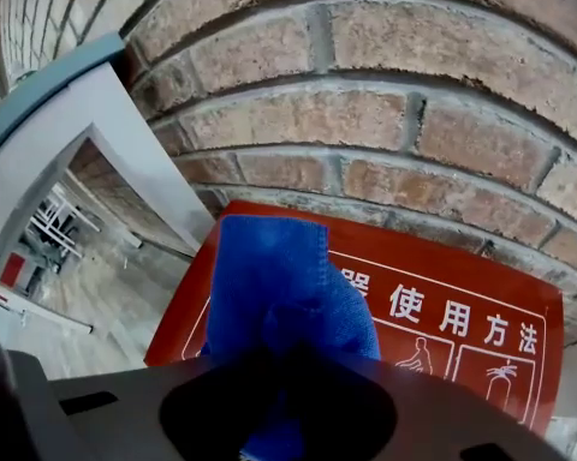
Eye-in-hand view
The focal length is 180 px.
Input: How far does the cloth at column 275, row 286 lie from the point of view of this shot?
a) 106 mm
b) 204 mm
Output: a
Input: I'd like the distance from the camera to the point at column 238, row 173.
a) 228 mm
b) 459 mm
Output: a
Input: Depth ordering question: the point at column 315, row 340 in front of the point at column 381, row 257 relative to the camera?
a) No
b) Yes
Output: b
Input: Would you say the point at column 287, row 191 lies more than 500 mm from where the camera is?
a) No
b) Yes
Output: a
